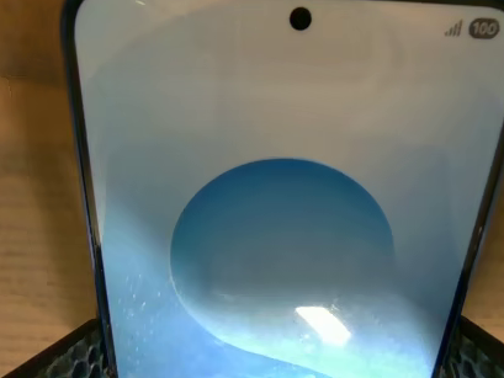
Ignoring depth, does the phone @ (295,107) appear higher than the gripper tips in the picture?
yes
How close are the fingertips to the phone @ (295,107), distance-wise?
58 millimeters
